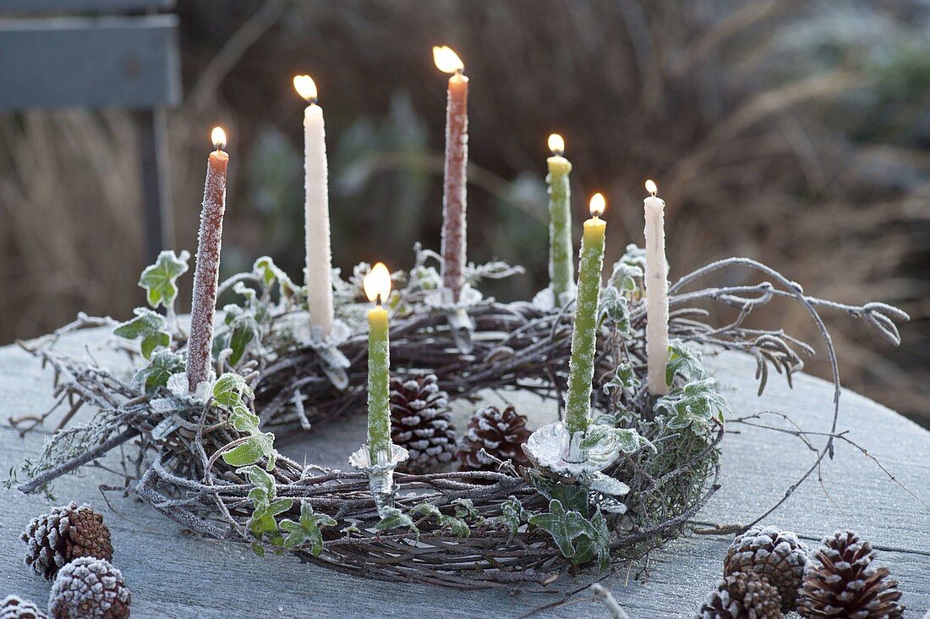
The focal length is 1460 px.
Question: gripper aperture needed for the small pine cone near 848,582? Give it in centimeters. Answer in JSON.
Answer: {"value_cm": 5.1}

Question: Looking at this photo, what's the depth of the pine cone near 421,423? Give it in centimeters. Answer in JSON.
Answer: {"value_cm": 88.4}

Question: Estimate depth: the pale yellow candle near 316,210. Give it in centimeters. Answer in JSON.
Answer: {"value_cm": 87.2}

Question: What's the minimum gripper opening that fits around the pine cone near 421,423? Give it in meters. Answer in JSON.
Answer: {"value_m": 0.037}

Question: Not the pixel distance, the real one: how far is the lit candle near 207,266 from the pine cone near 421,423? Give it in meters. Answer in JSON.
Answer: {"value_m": 0.183}

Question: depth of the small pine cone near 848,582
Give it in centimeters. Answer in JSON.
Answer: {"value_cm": 71.3}

